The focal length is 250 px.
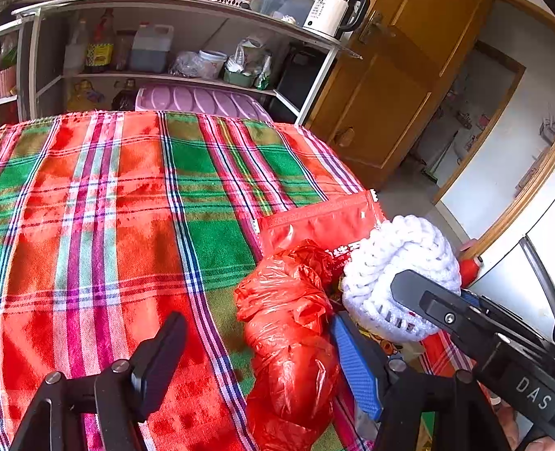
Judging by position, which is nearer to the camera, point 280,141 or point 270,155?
point 270,155

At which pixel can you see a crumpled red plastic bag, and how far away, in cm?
[291,330], 9.7 cm

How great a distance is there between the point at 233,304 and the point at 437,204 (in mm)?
2774

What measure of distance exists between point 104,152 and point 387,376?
0.858 ft

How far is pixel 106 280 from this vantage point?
11.7 cm

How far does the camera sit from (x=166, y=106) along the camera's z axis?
755mm

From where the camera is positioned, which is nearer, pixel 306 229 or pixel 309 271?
pixel 309 271

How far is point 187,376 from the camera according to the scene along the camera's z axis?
0.10 m

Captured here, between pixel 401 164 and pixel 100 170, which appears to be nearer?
pixel 100 170

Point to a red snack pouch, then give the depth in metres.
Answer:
(315, 222), 0.173 metres

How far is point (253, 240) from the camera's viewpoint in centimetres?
19.1

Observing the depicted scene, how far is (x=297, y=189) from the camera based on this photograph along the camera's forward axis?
0.887 ft

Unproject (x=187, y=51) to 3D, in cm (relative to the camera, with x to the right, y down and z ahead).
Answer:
(-38.5, -81.0, 89.0)

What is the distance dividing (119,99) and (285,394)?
47.55 inches

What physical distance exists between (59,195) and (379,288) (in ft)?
0.77

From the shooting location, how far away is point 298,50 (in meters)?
1.04

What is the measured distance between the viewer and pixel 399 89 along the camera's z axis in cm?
106.1

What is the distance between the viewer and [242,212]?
0.680 feet

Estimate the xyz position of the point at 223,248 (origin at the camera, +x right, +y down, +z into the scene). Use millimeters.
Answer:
(-38, 16, 172)
